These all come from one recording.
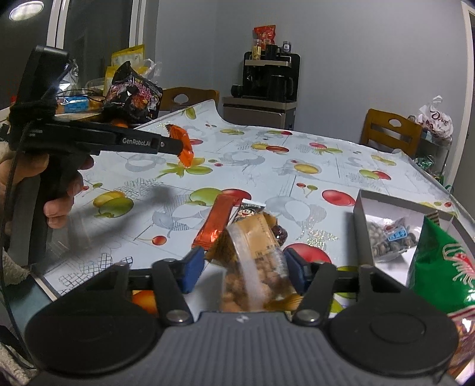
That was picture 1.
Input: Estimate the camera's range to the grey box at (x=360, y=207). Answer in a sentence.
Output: From where the picture was taken, the grey box at (x=360, y=207) is about 257 mm away.
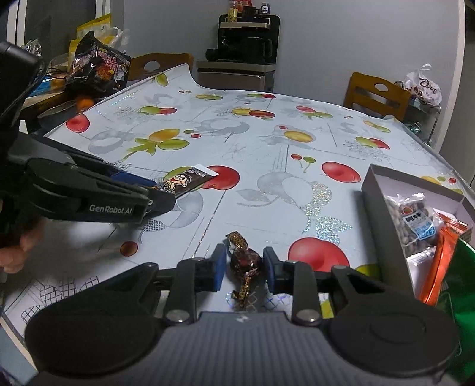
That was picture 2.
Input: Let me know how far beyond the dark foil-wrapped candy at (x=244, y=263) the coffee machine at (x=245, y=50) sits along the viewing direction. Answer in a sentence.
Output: The depth of the coffee machine at (x=245, y=50) exceeds that of the dark foil-wrapped candy at (x=244, y=263) by 1026 mm.
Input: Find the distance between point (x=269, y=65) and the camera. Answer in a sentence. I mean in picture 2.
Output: The distance between the camera and point (x=269, y=65) comes out to 1119 mm.
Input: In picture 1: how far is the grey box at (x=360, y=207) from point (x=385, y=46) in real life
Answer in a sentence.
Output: Taking depth into account, point (x=385, y=46) and the grey box at (x=360, y=207) are 1544 mm apart.
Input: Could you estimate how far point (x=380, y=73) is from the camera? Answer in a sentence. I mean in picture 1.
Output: From where the picture was taken, point (x=380, y=73) is about 1114 mm away.
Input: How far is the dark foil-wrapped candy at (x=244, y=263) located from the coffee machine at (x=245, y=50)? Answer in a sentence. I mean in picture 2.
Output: In the real scene, the dark foil-wrapped candy at (x=244, y=263) and the coffee machine at (x=245, y=50) are separated by 1406 mm, point to point.
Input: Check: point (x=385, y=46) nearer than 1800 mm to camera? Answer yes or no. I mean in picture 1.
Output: yes
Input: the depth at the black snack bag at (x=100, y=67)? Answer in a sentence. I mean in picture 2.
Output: The black snack bag at (x=100, y=67) is at a depth of 454 mm.
